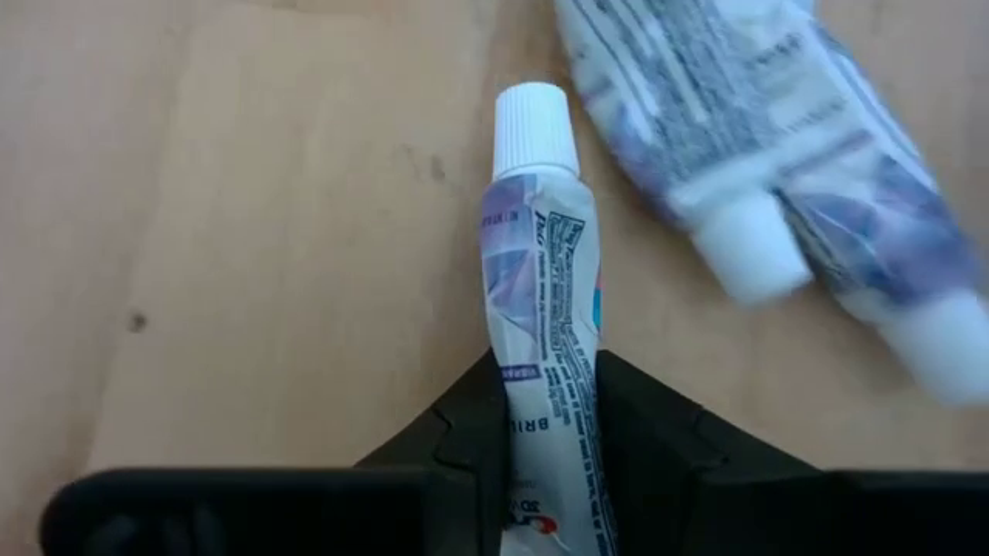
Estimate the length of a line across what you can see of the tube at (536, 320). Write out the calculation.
Real size ≈ 1.9 cm
Endpoints: (489, 323), (600, 318)
Size in the image = √((600 − 489)² + (323 − 318)²) = 111 px
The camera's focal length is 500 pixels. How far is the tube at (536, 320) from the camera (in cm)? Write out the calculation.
Depth = focal length × real size / size in the image = 500 × 1.9 / 111 = 8.6 cm
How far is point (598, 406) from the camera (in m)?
0.09
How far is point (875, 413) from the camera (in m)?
0.12
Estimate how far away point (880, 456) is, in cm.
11.5
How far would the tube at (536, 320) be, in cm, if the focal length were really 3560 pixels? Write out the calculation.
Depth = focal length × real size / size in the image = 3560 × 1.9 / 111 = 60.9 cm
